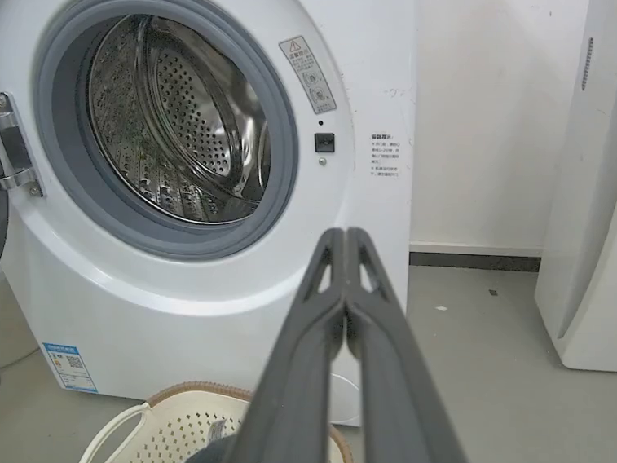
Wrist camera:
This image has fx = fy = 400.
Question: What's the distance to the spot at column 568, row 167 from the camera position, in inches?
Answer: 26.1 inches

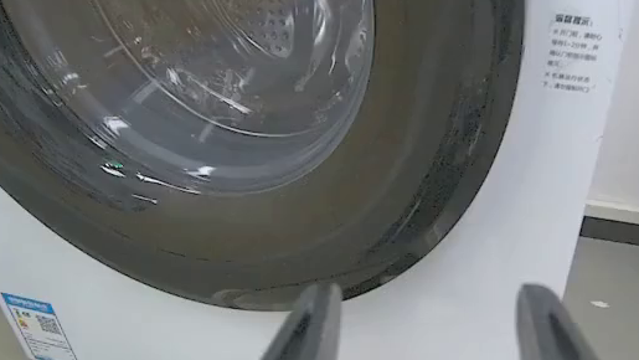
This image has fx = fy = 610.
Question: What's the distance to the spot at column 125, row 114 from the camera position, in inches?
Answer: 22.4 inches

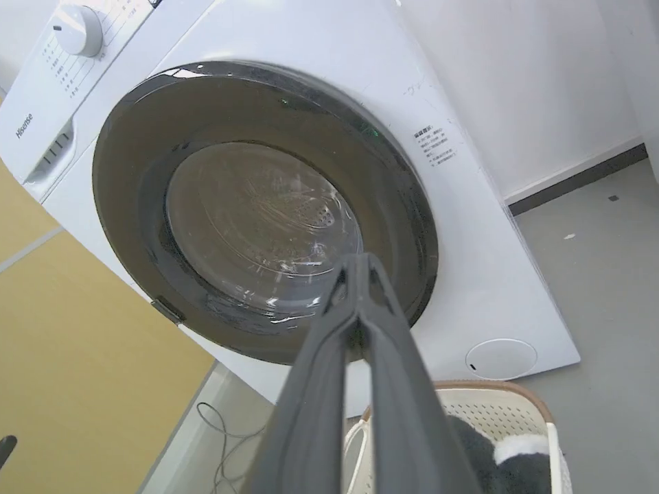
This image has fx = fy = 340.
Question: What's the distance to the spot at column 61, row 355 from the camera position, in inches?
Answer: 37.7 inches

